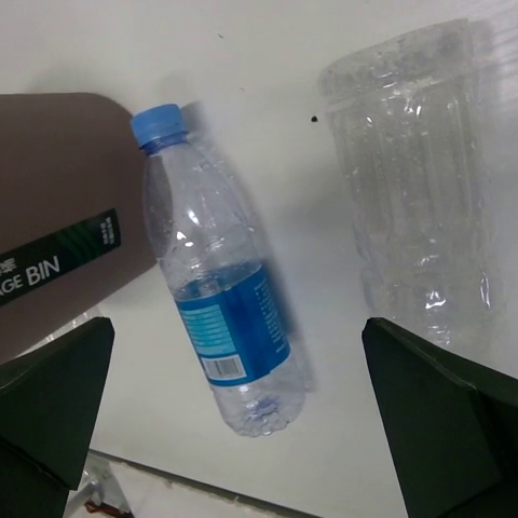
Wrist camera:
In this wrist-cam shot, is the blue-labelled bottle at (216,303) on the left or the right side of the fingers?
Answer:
left
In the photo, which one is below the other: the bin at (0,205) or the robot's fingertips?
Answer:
the robot's fingertips
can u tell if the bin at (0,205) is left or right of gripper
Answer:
left
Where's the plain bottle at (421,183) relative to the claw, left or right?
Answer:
right
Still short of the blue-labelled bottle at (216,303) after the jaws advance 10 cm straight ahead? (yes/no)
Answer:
no
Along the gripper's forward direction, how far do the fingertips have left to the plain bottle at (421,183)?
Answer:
9.2 cm
